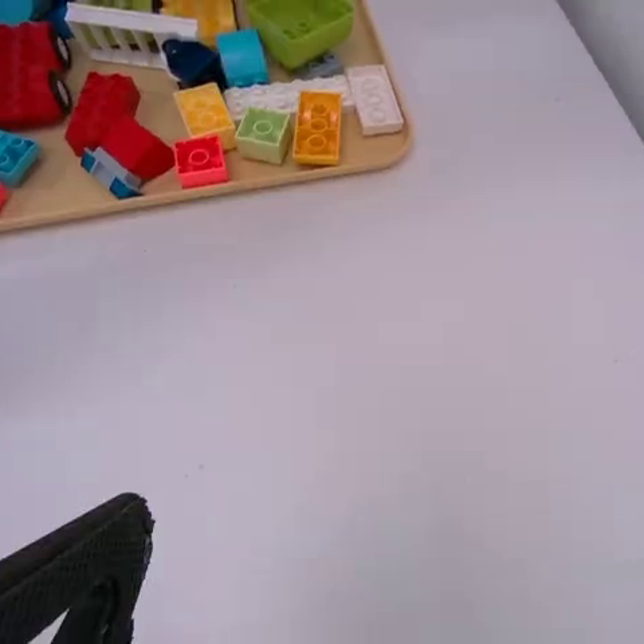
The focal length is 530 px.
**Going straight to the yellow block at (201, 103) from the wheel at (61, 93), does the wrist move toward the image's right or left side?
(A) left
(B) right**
B

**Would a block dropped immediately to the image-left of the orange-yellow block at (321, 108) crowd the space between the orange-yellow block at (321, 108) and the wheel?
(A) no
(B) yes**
B

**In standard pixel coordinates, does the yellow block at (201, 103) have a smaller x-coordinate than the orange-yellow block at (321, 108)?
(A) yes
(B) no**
A

